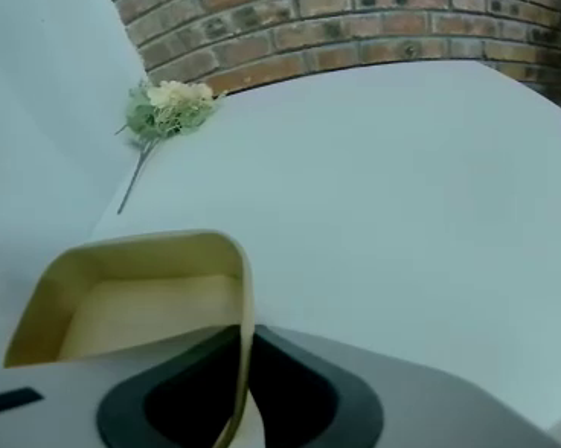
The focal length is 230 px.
the spot at pixel (x=215, y=64) vs the spot at pixel (x=331, y=197) depth delta:
21.6 cm
